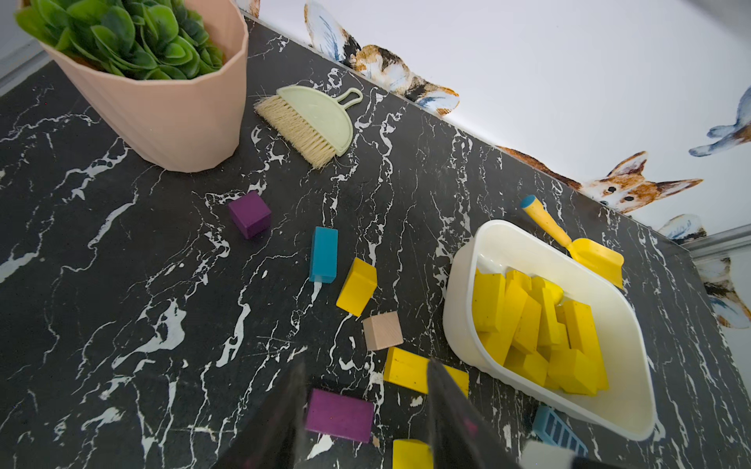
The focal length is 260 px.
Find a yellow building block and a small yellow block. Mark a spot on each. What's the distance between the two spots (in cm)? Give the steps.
Yellow building block: at (361, 282), depth ≈ 27.0 cm
Small yellow block: at (489, 290), depth ≈ 28.7 cm
Difference across the image ≈ 14.0 cm
Depth difference = 28.7 - 27.0 = 1.7 cm
Straight-line distance = √(difference across the image² + depth difference²) = √(14.0² + 1.7²) = 14.1 cm
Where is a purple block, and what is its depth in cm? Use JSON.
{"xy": [340, 416], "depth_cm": 22.7}
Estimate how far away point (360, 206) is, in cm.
33.7
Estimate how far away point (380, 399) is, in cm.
25.6
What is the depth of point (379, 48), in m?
0.439
